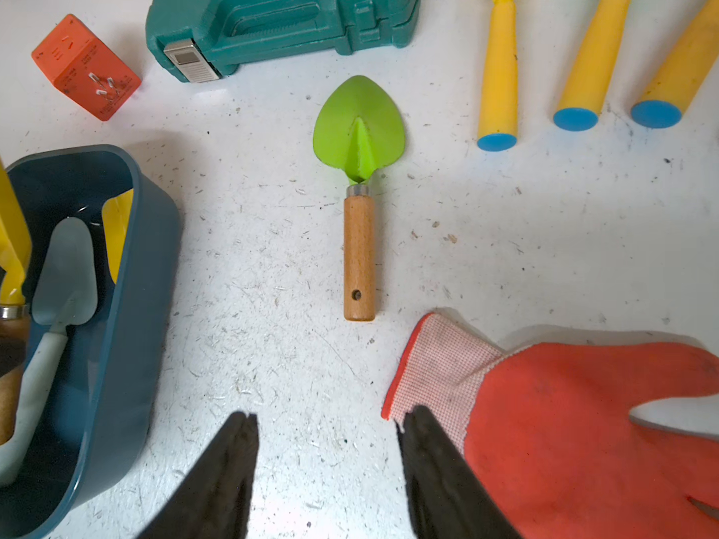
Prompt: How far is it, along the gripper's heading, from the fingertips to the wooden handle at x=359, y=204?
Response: ~6.0 inches

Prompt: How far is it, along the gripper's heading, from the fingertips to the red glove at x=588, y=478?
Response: ~1.6 inches

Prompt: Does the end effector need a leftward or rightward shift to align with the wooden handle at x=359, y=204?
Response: right

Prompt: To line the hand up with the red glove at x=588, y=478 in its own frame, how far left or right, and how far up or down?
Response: 5.3 inches right and 3.5 inches down

